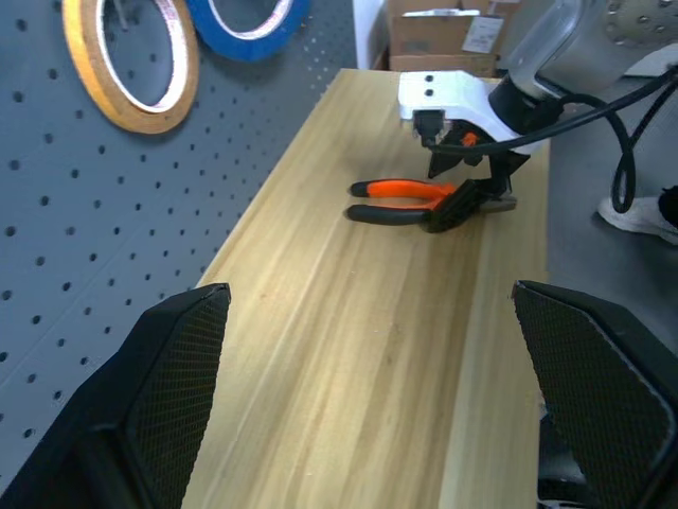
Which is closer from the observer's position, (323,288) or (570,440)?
(570,440)

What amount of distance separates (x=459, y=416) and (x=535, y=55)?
0.25 metres

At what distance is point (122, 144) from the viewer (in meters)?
0.26

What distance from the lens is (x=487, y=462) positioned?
270 millimetres

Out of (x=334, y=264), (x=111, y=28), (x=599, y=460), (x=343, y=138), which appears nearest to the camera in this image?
(x=599, y=460)

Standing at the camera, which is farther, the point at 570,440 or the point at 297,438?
the point at 297,438

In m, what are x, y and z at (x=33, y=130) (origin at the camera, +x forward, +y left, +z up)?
(0.212, 0.157, 0.065)

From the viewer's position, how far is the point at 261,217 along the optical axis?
42.4 centimetres

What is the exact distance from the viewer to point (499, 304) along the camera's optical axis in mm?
337

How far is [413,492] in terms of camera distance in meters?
0.27

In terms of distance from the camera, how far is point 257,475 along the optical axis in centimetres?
28.1

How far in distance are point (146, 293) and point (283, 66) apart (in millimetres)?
279

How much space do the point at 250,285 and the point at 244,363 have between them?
72mm

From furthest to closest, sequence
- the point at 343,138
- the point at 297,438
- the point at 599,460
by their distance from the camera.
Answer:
1. the point at 343,138
2. the point at 297,438
3. the point at 599,460

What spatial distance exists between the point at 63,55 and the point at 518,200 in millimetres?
371

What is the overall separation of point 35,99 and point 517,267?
35.3 centimetres

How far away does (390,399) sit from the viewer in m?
0.31

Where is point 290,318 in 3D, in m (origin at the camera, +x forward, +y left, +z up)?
(0.351, 0.040, -0.052)

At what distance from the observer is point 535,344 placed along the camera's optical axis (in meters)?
0.10

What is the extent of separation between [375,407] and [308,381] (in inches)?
2.12

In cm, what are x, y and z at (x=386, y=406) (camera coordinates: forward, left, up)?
(30.3, -3.4, -10.9)

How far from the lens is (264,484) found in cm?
27.8
